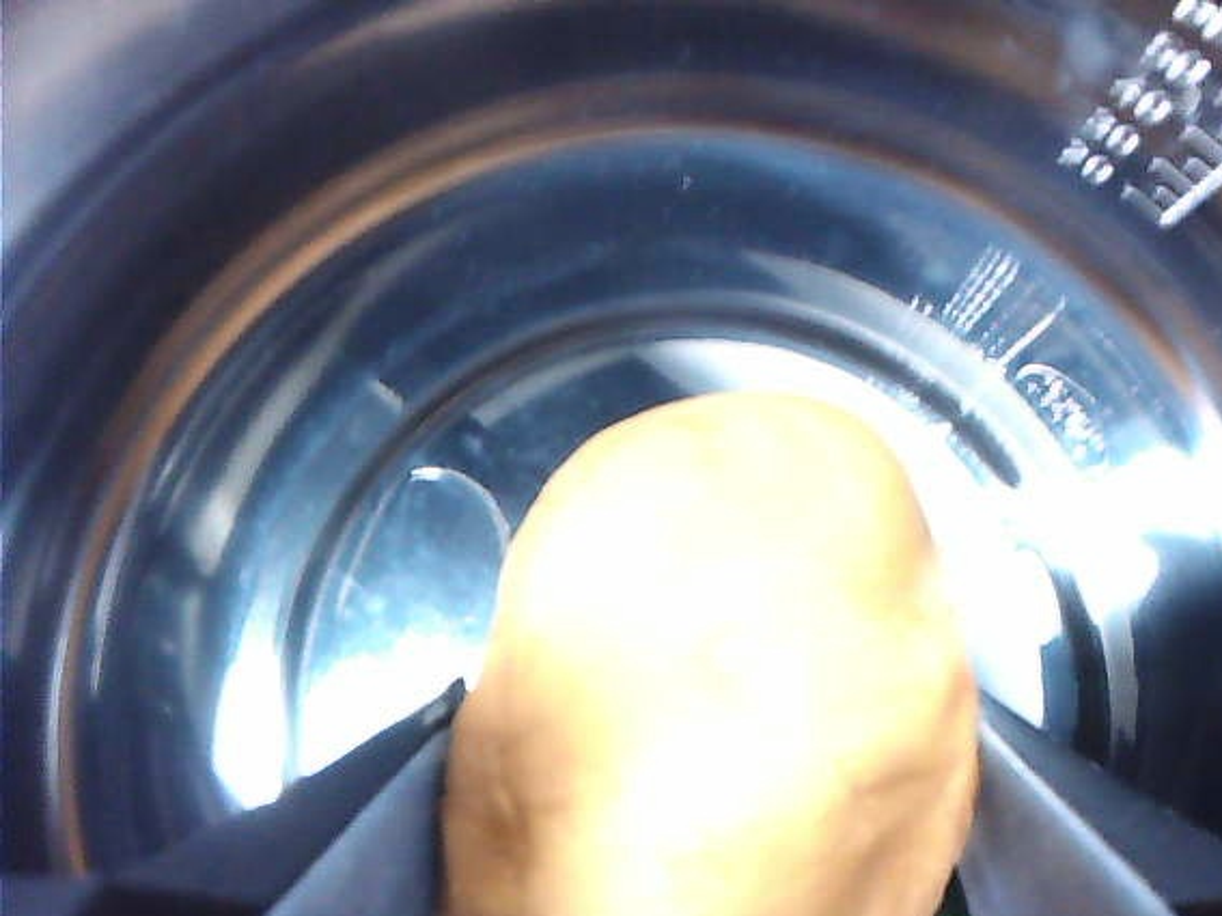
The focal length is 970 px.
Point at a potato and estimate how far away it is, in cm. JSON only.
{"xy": [712, 714], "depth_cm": 9.3}
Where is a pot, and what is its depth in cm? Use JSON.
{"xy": [261, 432], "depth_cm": 15.7}
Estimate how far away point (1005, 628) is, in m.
0.17
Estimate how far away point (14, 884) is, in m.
0.07
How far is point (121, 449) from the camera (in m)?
0.14
